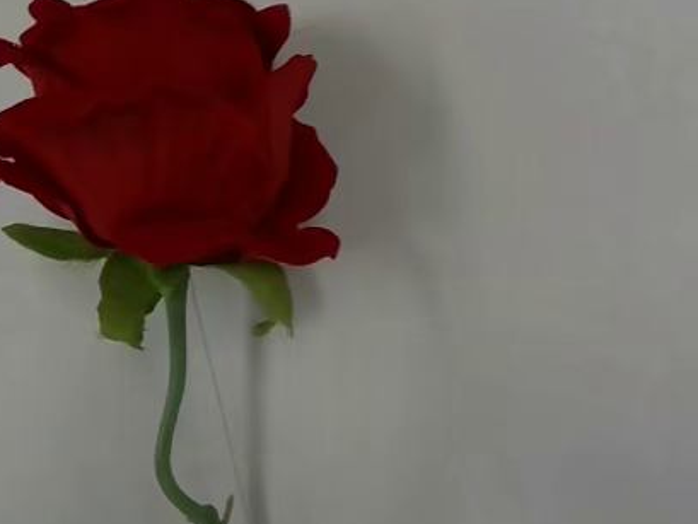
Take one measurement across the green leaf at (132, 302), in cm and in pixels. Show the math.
Actual size ≈ 1.3 cm
Opposite edges: (100, 291), (152, 309)
Size in pixels = √((152 − 100)² + (309 − 291)²) = 55 px
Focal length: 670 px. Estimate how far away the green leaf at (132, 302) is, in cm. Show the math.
Depth = focal length × actual size ÷ size in pixels = 670 × 1.3 ÷ 55 = 15.8 cm
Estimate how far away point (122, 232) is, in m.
0.143
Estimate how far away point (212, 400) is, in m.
0.203
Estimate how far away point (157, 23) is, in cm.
13.3
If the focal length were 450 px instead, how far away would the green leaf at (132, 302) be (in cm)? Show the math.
Depth = focal length × actual size ÷ size in pixels = 450 × 1.3 ÷ 55 = 10.6 cm
